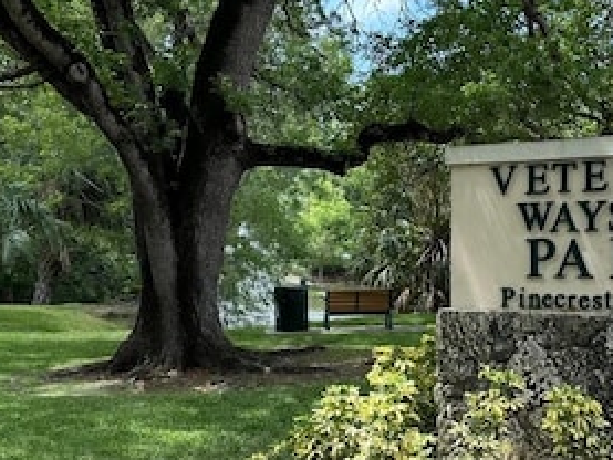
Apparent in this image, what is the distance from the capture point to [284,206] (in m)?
25.5

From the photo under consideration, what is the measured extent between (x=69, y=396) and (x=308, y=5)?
22.0ft

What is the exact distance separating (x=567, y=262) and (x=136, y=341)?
22.9 feet

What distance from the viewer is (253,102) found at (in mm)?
10040

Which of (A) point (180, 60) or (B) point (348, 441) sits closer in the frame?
(B) point (348, 441)

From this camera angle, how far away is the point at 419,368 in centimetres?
521

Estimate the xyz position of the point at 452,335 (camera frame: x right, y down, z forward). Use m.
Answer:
(0.75, 0.54, 4.69)

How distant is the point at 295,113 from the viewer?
13668 millimetres

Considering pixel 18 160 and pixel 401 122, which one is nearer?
pixel 401 122

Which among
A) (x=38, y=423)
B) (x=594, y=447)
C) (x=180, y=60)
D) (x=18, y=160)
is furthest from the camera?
(x=18, y=160)

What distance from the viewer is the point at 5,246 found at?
23.2m

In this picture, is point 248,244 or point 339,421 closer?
point 339,421

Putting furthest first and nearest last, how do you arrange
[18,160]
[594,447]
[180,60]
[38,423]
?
[18,160], [180,60], [38,423], [594,447]

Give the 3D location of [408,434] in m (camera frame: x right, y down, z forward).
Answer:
(0.47, 0.95, 4.23)

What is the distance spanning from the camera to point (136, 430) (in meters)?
7.26

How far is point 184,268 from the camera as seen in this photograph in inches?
405

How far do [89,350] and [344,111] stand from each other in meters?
5.81

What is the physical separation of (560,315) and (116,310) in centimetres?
2227

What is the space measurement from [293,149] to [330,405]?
6.52m

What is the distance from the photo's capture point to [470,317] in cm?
467

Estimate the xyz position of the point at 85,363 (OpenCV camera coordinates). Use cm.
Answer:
(-268, 165, 1161)

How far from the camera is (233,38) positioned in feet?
33.1

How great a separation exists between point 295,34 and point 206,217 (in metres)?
4.01
